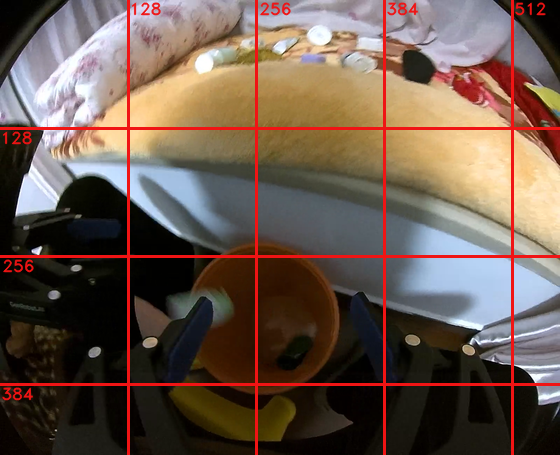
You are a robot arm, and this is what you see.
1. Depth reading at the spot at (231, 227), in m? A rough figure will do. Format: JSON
{"value_m": 0.40}
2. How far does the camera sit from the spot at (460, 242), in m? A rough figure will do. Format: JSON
{"value_m": 0.17}
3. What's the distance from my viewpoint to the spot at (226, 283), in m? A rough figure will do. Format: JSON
{"value_m": 0.41}
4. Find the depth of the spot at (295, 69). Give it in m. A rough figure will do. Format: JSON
{"value_m": 0.15}
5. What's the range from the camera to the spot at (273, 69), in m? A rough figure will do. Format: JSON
{"value_m": 0.16}
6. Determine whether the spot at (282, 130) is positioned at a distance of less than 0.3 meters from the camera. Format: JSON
{"value": true}
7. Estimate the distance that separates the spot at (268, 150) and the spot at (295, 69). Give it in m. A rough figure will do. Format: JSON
{"value_m": 0.10}
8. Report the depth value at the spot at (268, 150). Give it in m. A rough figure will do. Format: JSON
{"value_m": 0.16}
